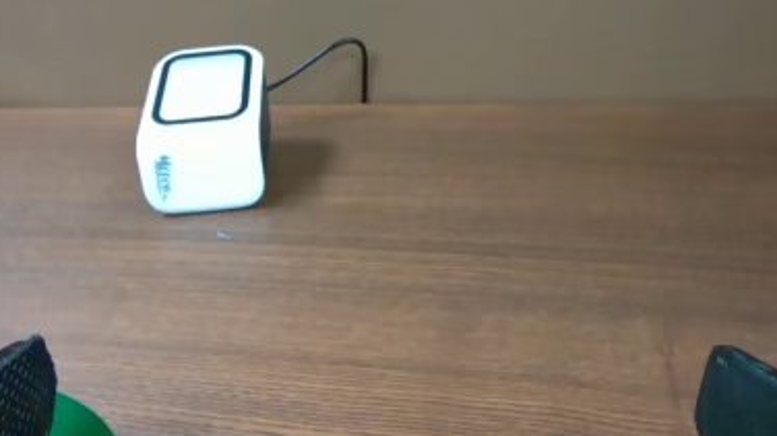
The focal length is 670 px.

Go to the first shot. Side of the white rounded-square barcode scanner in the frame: left.
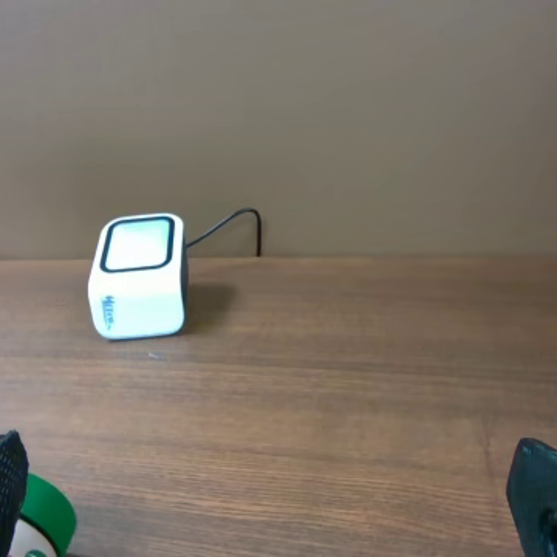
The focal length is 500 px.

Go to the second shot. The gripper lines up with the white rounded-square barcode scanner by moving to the left.
